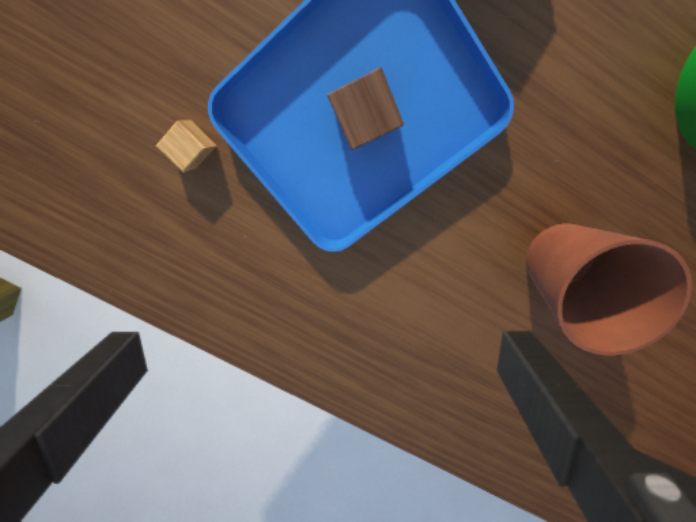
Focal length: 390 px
How far does the tray seen at column 307, row 133 lie from the point of view of this shot?

approximately 12.7 in

How far does pixel column 68, row 10 lie from the point of view of this shot?

approximately 11.8 in

How far does the block seen at column 366, row 109 lie from the point of view of this shot?

approximately 10.8 in

